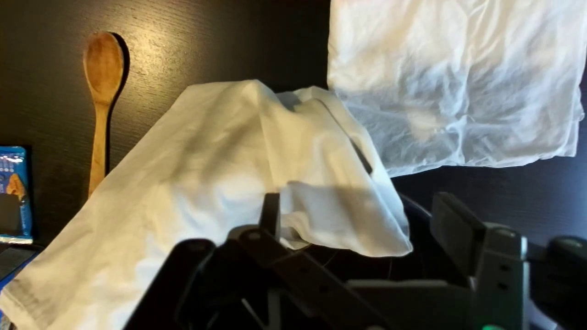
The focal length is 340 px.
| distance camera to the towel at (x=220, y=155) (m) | 0.205 |
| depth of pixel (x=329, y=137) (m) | 0.195 |
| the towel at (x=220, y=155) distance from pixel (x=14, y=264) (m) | 0.422 |
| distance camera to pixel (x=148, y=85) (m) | 0.437 |
